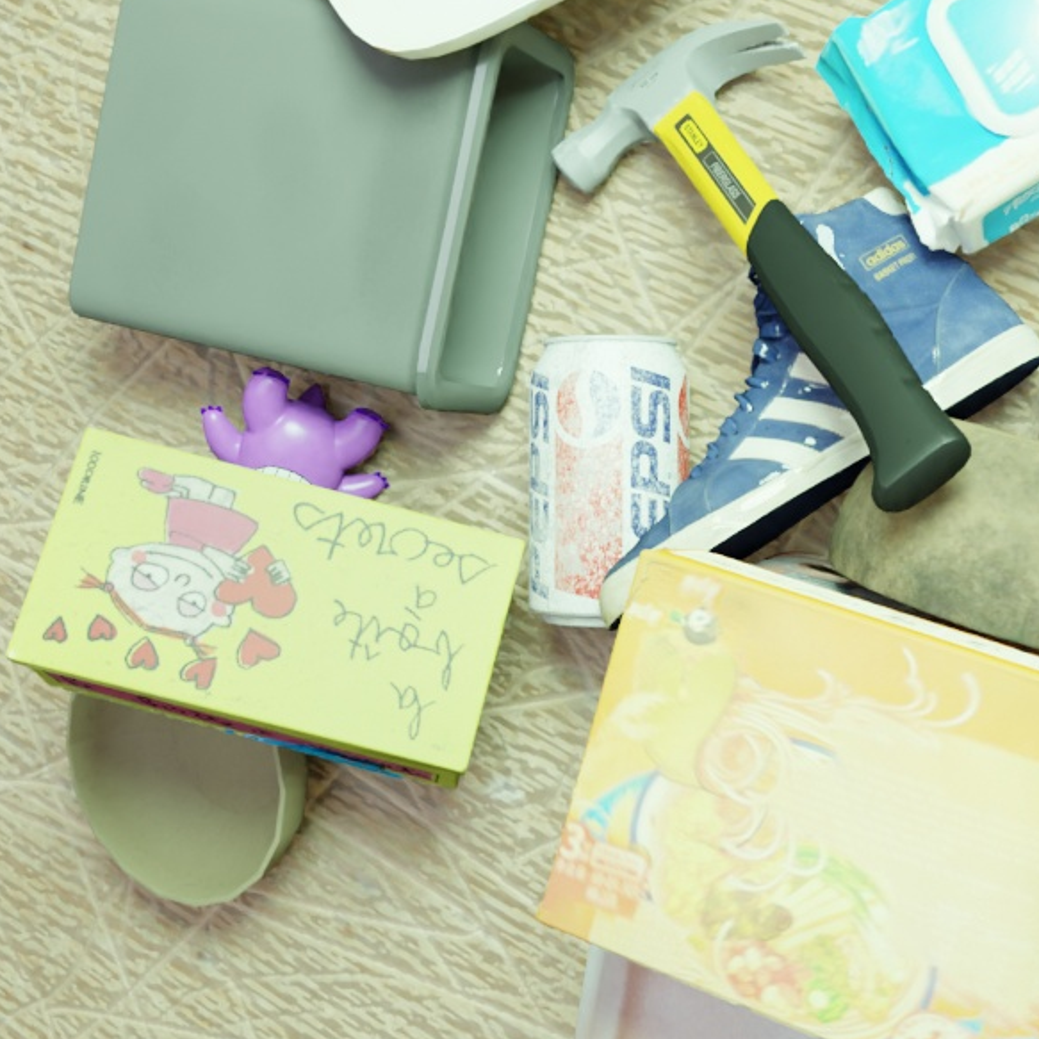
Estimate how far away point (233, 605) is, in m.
0.757
